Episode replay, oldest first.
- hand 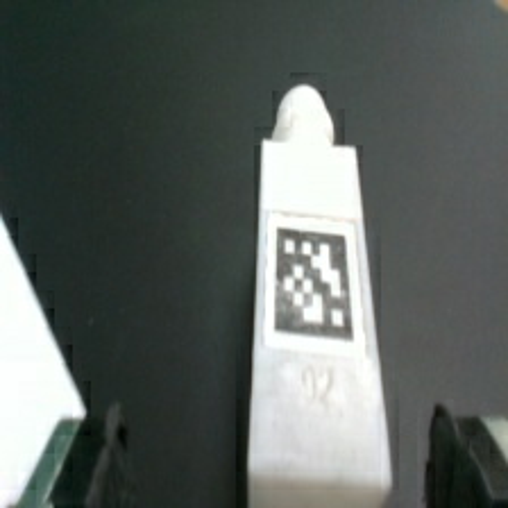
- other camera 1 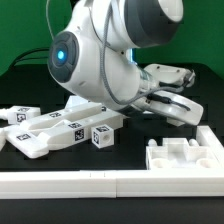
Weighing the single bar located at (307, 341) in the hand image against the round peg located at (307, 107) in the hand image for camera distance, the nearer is the single bar.
